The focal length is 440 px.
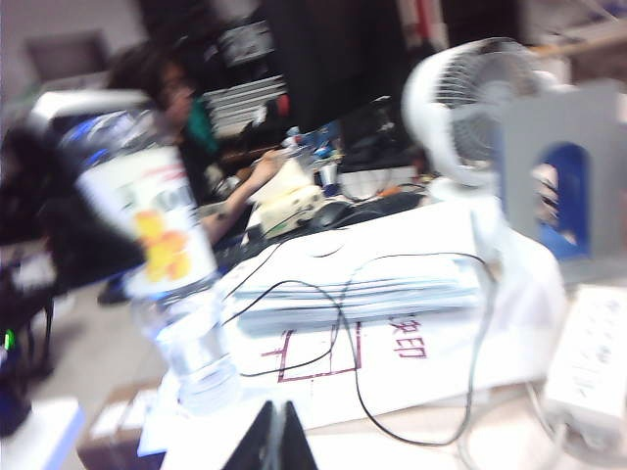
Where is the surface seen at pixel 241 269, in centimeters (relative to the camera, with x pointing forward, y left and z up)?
(66.7, 11.7, -5.4)

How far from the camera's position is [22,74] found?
3.06m

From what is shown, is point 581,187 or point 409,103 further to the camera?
point 409,103

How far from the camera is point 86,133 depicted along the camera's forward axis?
281 mm

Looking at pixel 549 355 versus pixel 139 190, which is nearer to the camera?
pixel 139 190

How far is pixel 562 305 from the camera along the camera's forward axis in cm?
46.1

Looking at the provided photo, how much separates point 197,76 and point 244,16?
50.7 centimetres

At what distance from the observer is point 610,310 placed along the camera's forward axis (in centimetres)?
45.6

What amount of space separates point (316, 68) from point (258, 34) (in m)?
2.34

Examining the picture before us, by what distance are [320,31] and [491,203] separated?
494 mm

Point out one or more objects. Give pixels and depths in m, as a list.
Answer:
- bottle (168,246): 0.269 m

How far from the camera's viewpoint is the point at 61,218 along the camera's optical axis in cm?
28.8

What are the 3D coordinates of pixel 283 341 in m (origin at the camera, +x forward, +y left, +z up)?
(0.549, 0.044, -0.133)

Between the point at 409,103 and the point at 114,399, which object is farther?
the point at 114,399

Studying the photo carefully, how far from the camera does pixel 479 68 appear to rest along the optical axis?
709 mm

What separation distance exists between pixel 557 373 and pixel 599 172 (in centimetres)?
30.7

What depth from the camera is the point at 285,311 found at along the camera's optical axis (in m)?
0.56

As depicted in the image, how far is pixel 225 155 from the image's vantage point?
9.304 ft
